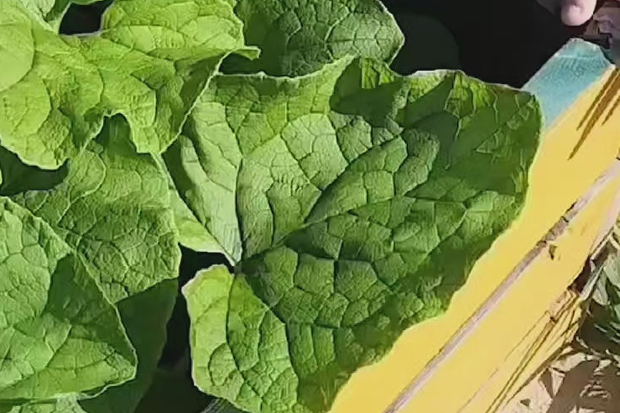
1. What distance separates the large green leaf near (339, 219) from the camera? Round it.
187cm, roughly.
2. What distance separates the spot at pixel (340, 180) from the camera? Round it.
190cm, roughly.
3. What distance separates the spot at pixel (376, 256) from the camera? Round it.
183cm, roughly.
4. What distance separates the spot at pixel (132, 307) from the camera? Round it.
185cm, roughly.
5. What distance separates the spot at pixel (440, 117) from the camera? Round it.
189cm, roughly.
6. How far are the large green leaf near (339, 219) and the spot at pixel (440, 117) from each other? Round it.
~14cm
